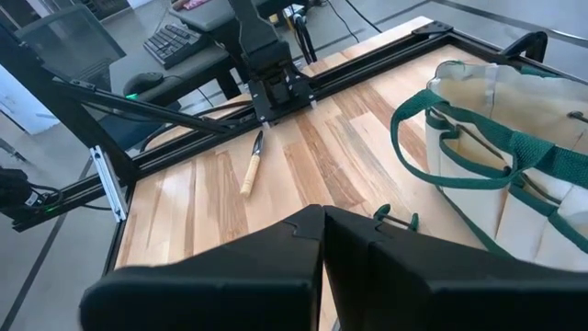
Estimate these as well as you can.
Input: Which is closest to the camera between the spot at (14, 273) and the spot at (209, 193)?
A. the spot at (14, 273)
B. the spot at (209, 193)
Output: B
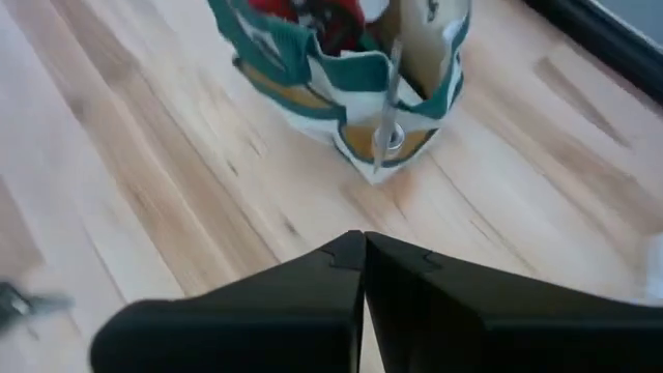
Input: Which is closest to the camera between the spot at (311, 190) and the bag seen at (323, 81)?
A. the bag seen at (323, 81)
B. the spot at (311, 190)
Output: A
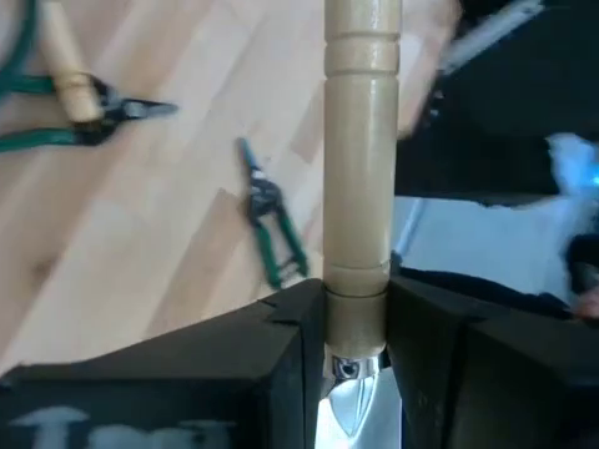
Input: Which is closest to the camera between the trowel seen at (362, 162) and the spot at (313, 80)?
A. the trowel seen at (362, 162)
B. the spot at (313, 80)
Output: A
